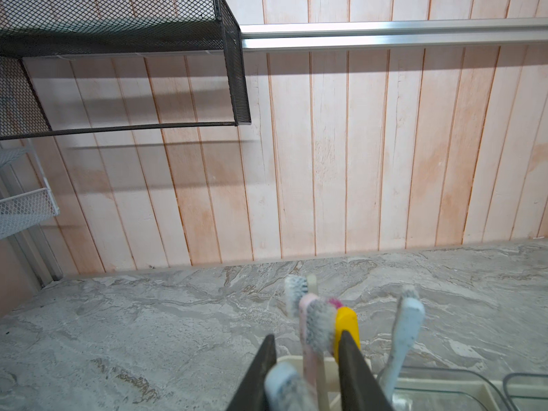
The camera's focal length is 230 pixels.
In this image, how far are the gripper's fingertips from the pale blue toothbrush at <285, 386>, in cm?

Looks like 3.1 centimeters.

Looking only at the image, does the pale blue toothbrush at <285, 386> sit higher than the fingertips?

No.

